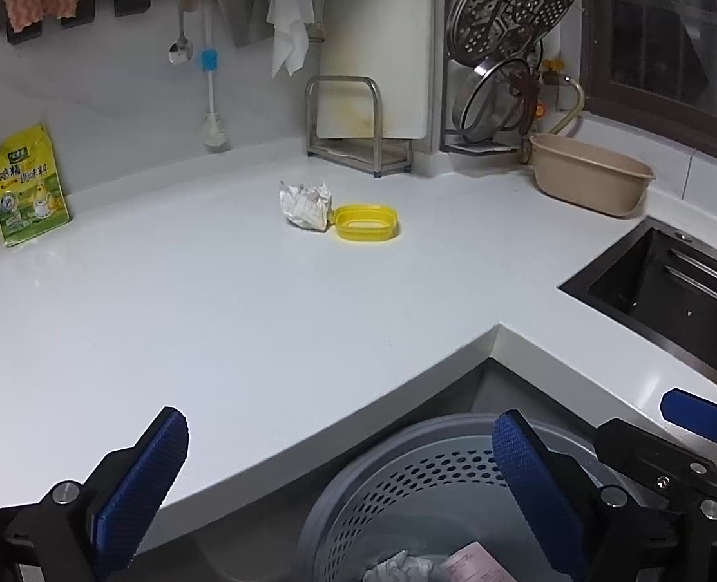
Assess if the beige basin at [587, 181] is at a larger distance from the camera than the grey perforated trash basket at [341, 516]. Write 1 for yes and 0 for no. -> 1
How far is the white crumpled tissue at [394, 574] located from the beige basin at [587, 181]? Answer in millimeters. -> ~606 millimetres
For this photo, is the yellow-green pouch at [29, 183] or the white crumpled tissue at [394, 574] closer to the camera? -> The white crumpled tissue
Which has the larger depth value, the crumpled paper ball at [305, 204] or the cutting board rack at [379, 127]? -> The cutting board rack
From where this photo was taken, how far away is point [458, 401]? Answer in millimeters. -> ~350 millimetres
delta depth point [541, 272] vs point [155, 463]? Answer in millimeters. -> ~294 millimetres
